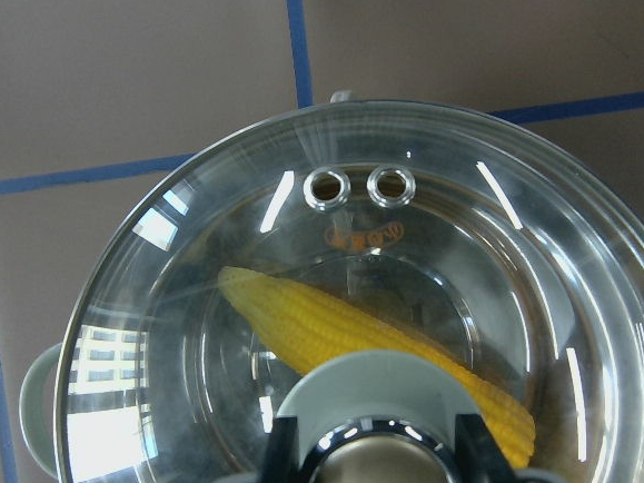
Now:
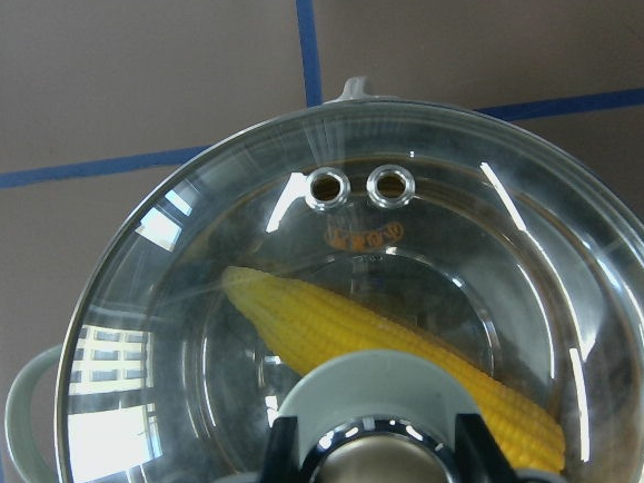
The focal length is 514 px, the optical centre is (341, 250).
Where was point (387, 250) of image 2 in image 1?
[373, 252]
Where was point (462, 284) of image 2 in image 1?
[444, 282]
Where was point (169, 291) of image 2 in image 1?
[167, 290]
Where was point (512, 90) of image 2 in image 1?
[493, 97]
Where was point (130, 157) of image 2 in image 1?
[132, 162]
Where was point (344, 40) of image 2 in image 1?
[334, 50]
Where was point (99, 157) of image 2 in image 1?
[103, 162]
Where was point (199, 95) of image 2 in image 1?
[197, 103]
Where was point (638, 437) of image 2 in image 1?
[601, 424]
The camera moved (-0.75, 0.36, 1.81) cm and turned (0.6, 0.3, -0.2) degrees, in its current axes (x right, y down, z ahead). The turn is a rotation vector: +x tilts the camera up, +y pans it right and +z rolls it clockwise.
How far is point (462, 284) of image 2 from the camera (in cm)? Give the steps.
Same point in image 1: (444, 282)
Lens distortion: small
Corrected for the turn = (444, 282) rotated by (-0.6, -0.3, 0.2) degrees = (441, 288)
Shift in x = 441 - 462 = -21 px
Pixels from centre = 441 - 341 = 100 px
Depth = (focal length · move right - pixels from centre · move ahead) / shift = (514 · (-0.75) - 100 · 1.81) / (-21) = (-385.5 - 181) / (-21) = -566.5 / (-21) = 27.0 cm
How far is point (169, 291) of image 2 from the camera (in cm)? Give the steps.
Same point in image 1: (167, 290)
Lens distortion: small
Corrected for the turn = (167, 290) rotated by (-0.6, -0.3, 0.2) degrees = (164, 295)
Shift in x = 164 - 169 = -5 px, too small to triangulate
Depth by eye ≈ 21.4 cm
